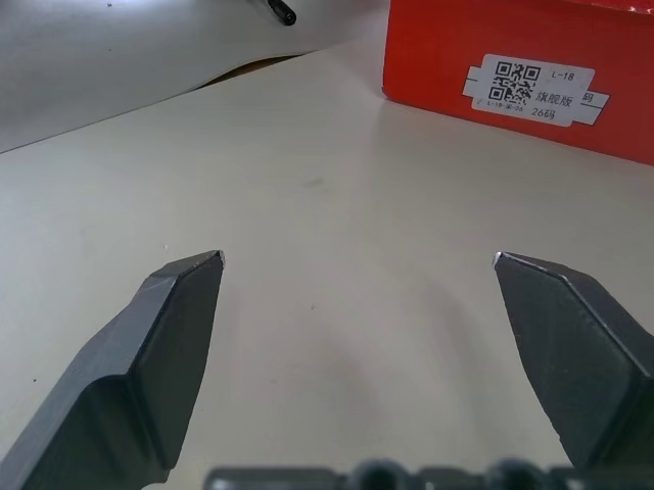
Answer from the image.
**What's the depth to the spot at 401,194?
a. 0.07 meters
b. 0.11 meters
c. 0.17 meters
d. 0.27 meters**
c

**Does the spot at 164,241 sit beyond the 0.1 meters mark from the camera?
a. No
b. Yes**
b

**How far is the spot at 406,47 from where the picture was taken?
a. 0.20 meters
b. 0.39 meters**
a

